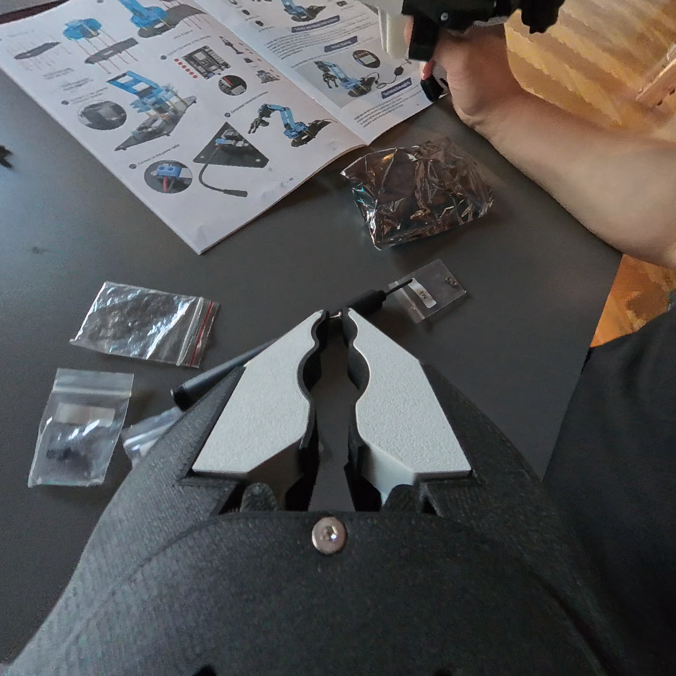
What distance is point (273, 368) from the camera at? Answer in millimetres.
Point (273, 368) sits about 95 mm away.
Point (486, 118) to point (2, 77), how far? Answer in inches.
That's roughly 17.4 in.
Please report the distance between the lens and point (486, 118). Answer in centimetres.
31.1 cm from the camera.
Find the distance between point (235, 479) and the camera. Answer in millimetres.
The camera is 63 mm from point (235, 479).
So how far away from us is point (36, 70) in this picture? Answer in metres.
Its depth is about 0.239 m.
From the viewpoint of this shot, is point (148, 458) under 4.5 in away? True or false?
true
